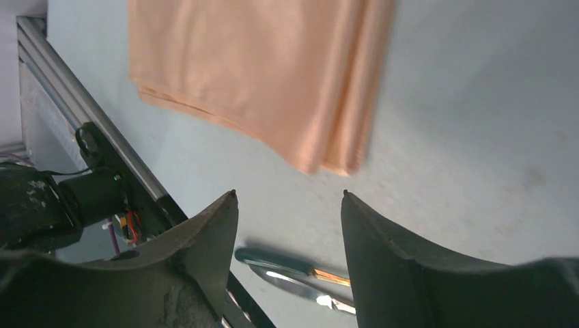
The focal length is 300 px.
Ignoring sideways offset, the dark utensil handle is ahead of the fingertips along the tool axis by 2.6cm.
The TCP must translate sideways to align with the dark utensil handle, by 3.2cm to the left.
